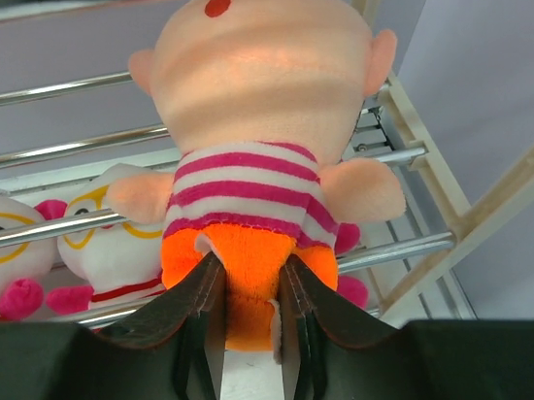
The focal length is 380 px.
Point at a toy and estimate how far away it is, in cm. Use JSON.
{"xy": [258, 75], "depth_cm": 14.2}
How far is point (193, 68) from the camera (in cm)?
14.9
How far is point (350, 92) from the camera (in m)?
0.15
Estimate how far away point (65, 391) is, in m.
0.04
